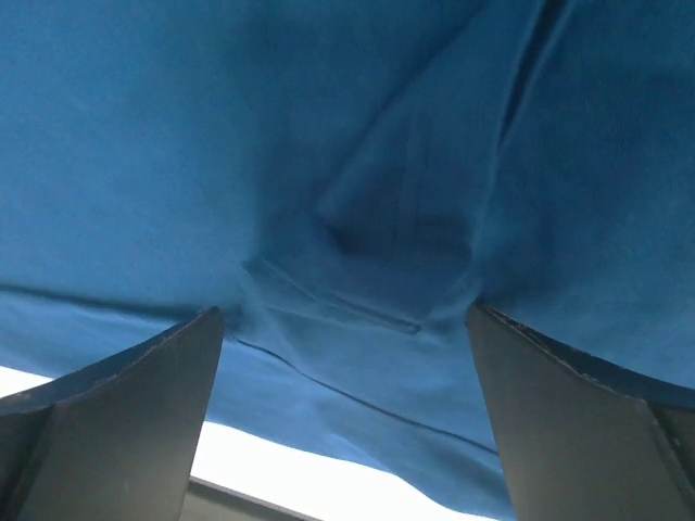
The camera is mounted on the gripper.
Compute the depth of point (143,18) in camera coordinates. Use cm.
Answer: Its depth is about 11.5 centimeters.
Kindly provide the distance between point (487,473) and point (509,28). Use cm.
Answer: ~18.2 centimeters
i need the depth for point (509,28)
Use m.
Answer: It's roughly 0.094 meters from the lens.
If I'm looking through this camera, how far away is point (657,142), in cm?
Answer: Somewhere near 9.9 centimeters.
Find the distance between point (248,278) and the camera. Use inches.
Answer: It's about 6.4 inches away.
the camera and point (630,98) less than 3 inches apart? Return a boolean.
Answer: false
